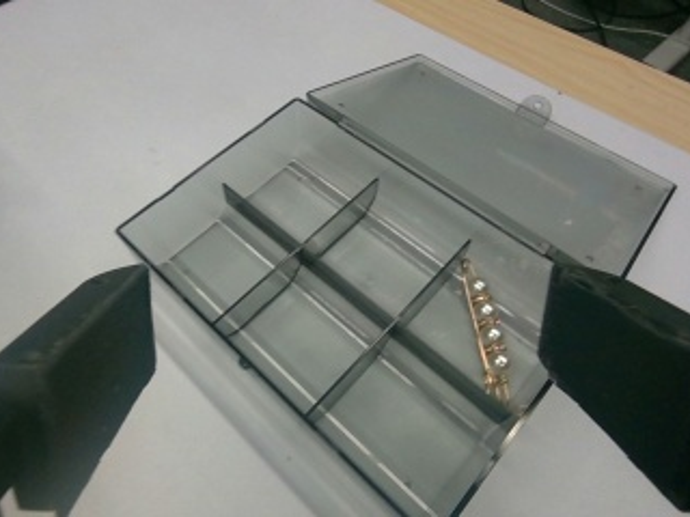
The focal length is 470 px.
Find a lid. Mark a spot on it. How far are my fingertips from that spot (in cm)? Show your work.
Where the fingertips would meet: at (340, 285), depth: about 11.2 cm
Lid: at (553, 188), depth: about 27.2 cm
Forward = object depth - fingertip depth = 27.2 - 11.2 = 16.0 cm
Right of the fingertips: about 13.7 cm
Down from the fingertips: about -4.7 cm
Distance = sqrt(forward^2 + right^2 + down^2) = sqrt(16.0^2 + 13.7^2 + (-4.7)^2) = 21.6 cm
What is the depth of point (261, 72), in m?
0.342
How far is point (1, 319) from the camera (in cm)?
24.7
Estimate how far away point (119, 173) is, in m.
0.297
